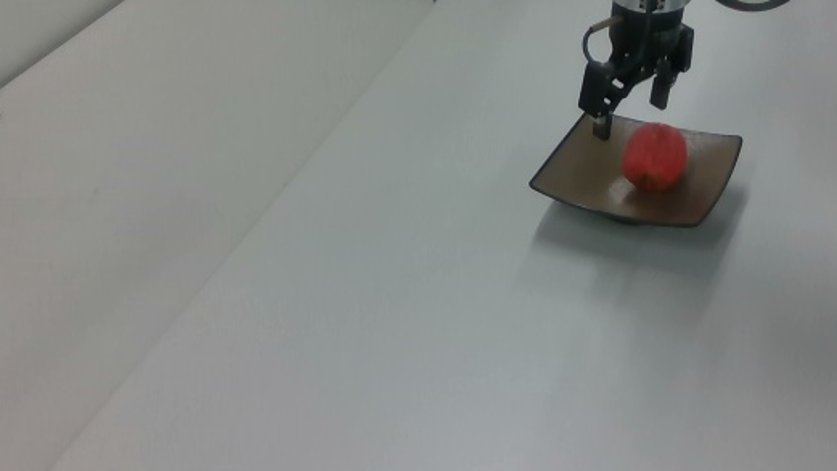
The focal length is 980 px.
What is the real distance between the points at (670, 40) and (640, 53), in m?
0.034
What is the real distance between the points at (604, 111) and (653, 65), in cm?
7.5
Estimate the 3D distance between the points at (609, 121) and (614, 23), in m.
0.115
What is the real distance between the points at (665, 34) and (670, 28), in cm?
0.8
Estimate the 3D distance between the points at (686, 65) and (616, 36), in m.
0.130
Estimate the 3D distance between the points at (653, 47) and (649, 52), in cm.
0.6
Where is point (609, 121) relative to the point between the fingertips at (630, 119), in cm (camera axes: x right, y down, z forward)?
-3.3, 0.6, -4.5
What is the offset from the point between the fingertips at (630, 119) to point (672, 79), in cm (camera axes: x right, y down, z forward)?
4.4, -4.4, -1.8
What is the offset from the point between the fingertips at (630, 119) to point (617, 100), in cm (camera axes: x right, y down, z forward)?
-2.7, -1.5, -6.1
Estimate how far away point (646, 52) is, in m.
1.037
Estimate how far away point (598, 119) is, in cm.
110.6
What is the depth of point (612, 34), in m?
1.052
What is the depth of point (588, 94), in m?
1.080
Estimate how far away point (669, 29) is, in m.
1.024
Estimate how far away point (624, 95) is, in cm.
107.9
